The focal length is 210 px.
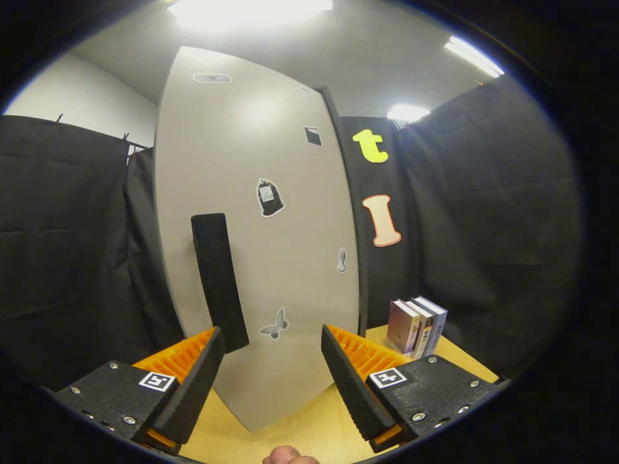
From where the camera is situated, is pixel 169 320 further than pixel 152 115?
No

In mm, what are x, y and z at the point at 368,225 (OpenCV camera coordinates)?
(296, -40, 1029)

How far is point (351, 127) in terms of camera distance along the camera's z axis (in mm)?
1091

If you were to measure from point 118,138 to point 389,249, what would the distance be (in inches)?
70.86

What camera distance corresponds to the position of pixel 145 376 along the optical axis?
4.8cm

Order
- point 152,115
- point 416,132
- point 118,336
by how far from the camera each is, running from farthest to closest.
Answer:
point 152,115 > point 416,132 > point 118,336

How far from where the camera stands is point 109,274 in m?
0.651

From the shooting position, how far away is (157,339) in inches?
29.61

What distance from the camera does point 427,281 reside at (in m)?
0.966

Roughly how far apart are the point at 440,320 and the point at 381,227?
2.216ft

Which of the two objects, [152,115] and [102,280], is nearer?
[102,280]

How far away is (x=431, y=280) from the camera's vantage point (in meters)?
0.952

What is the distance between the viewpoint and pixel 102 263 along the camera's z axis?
0.633 m

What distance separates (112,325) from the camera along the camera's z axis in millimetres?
559

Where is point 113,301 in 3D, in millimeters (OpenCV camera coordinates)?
(-912, 380, 618)

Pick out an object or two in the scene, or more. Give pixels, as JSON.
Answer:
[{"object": "door", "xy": [256, 244]}]

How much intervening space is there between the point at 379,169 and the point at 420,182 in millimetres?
239

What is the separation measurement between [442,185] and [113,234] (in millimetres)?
1721
